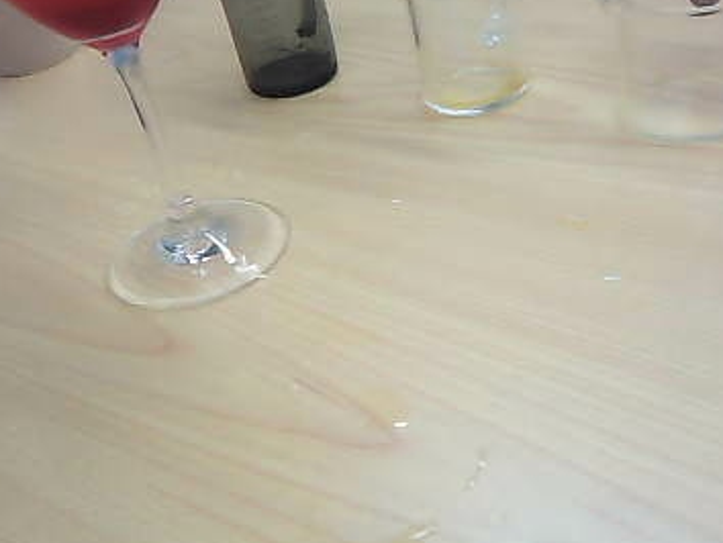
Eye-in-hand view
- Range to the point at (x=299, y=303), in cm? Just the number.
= 34
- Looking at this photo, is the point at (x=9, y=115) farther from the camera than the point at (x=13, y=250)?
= yes
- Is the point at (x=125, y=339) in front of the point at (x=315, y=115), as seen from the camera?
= yes
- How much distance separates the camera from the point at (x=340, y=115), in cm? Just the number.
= 46
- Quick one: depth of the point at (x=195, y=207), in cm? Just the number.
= 41
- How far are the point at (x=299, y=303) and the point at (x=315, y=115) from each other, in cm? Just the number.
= 15
